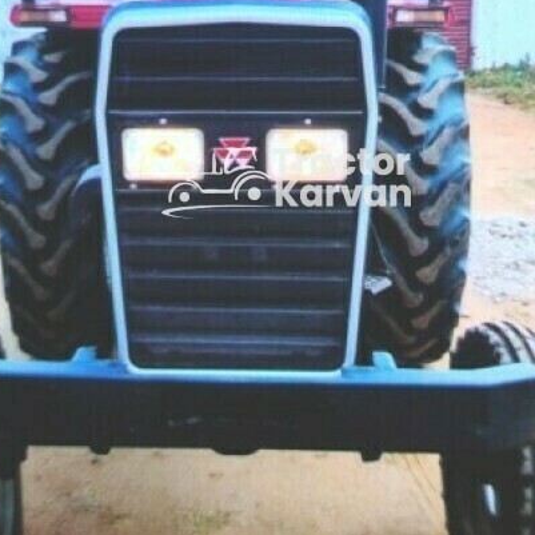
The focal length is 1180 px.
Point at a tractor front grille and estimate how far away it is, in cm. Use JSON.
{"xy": [226, 240], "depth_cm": 263.6}
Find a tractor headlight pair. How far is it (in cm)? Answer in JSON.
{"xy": [278, 155], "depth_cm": 255.9}
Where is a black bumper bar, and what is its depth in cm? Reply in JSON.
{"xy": [240, 404], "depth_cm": 250.8}
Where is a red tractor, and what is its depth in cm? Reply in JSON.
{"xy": [244, 183], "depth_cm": 257.5}
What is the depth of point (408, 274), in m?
2.964
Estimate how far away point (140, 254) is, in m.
2.669
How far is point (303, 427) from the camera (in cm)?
251.7
